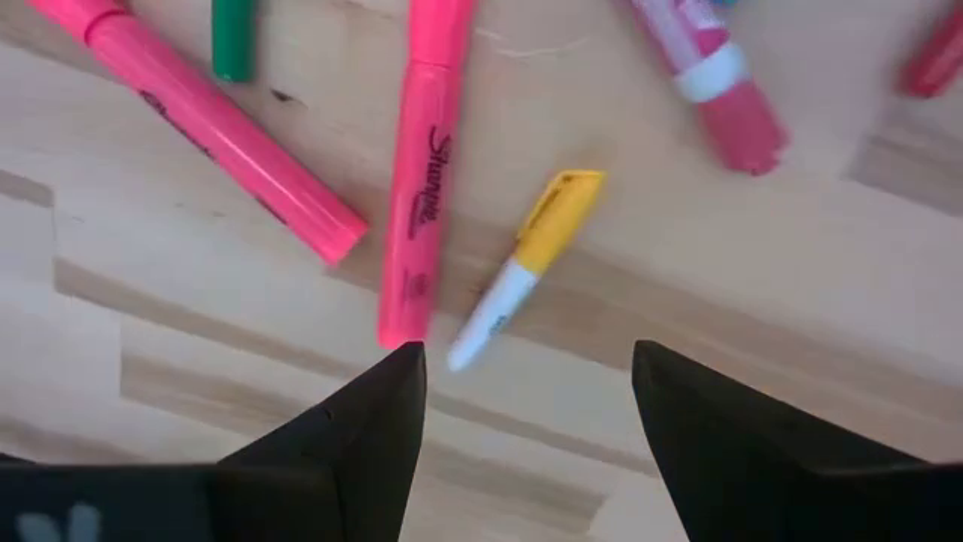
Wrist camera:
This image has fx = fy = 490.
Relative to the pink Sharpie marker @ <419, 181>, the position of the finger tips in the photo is lower.
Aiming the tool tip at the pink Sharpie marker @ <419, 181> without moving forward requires 30 mm left and 30 mm up.
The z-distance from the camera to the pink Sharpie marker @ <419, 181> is 146 mm.
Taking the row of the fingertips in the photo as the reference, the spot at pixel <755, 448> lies below it.
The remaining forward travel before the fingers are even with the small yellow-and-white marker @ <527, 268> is 54 mm.
